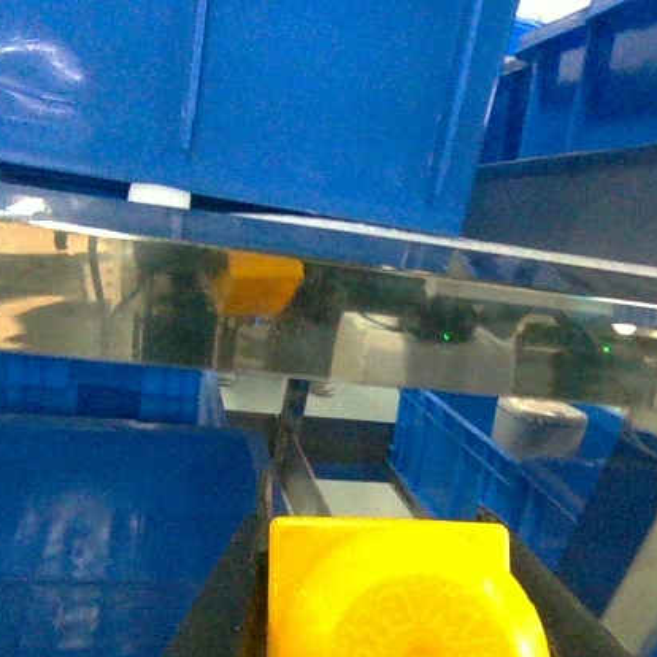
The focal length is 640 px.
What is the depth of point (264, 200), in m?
0.262
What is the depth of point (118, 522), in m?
0.622
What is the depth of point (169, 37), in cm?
23.4
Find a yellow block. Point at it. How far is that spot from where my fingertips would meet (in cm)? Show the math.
Where the fingertips would meet: pixel (362, 538), depth ~ 10.0 cm
Yellow block: pixel (405, 643), depth ~ 6.5 cm
Ahead = object depth - fingertip depth = 6.5 - 10.0 = -3.5 cm
Right of the fingertips ~ 0.1 cm
Down from the fingertips ~ 0.3 cm
Distance = sqrt(ahead**2 + right**2 + down**2) = sqrt((-3.5)**2 + 0.1**2 + 0.3**2) = 3.5 cm
